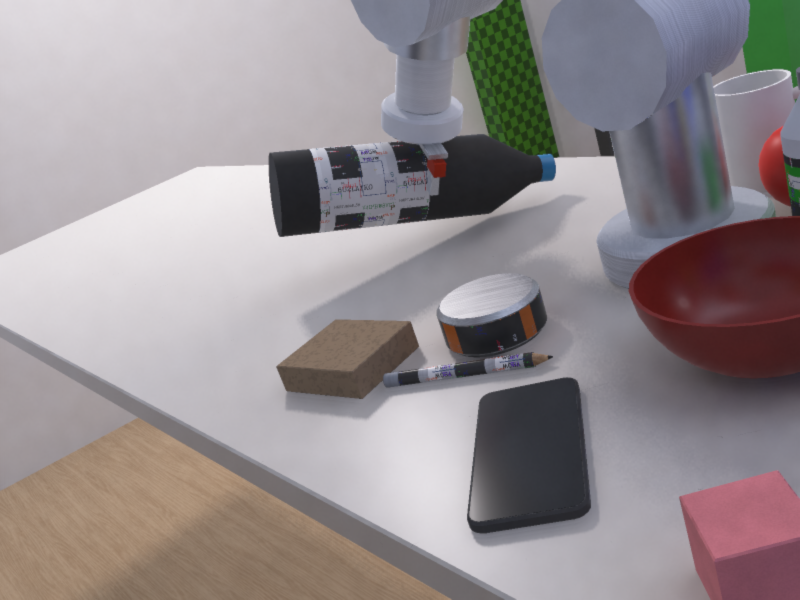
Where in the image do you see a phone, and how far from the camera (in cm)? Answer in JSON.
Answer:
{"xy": [529, 458], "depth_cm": 51.1}

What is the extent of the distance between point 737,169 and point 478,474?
449mm

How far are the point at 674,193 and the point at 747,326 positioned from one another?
21.1 centimetres

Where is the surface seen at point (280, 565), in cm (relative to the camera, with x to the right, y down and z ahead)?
(-27.4, 60.8, 196.0)

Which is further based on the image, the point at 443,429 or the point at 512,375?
the point at 512,375

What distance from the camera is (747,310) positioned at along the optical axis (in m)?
0.590

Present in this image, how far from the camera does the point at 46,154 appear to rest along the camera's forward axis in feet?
8.797

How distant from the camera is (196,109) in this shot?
289.5 centimetres

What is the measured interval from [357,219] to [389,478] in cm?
39.0

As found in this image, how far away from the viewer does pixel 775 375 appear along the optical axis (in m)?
0.506

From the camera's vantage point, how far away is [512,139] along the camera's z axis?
11.434 feet

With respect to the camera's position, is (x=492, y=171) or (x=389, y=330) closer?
(x=389, y=330)

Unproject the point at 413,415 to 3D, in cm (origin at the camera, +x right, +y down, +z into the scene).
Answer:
(1.0, 8.3, 61.8)

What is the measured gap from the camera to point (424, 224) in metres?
1.025

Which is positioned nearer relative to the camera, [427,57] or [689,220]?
[689,220]

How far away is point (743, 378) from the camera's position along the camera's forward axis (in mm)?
532

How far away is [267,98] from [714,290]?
2607 millimetres

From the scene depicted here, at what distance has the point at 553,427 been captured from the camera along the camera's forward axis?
0.533 meters

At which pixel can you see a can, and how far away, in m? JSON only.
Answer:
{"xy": [492, 315], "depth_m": 0.649}
